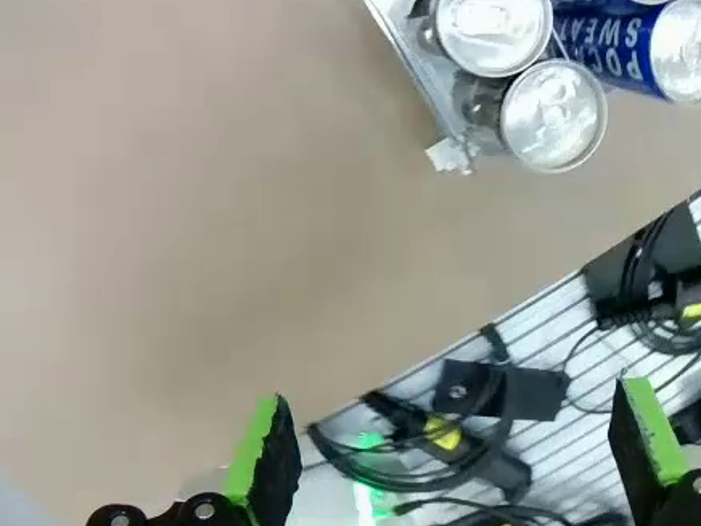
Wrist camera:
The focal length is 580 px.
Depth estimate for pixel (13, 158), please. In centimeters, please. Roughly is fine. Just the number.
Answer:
37
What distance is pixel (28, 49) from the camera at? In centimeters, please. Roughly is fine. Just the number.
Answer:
34
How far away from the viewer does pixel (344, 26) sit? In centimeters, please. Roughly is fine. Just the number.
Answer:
35
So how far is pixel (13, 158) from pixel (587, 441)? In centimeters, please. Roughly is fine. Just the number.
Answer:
68
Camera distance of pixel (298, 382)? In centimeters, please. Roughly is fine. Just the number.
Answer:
44
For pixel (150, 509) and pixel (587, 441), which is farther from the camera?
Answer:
pixel (587, 441)
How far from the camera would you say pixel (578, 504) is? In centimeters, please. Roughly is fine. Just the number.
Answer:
70
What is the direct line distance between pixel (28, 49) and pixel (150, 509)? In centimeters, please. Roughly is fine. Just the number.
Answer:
40
